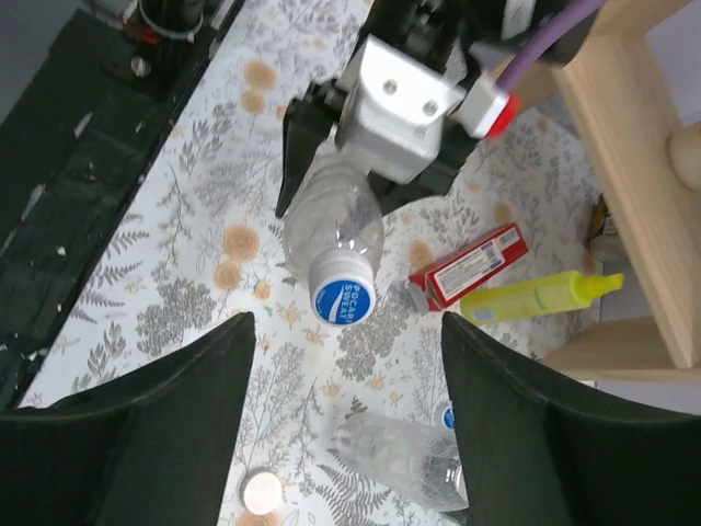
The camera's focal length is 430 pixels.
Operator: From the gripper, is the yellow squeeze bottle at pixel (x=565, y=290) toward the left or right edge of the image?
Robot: right
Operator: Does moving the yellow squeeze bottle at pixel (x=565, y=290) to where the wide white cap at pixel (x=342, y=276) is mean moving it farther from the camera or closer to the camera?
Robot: closer
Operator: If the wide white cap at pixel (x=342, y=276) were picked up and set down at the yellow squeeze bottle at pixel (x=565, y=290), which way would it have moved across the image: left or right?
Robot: right
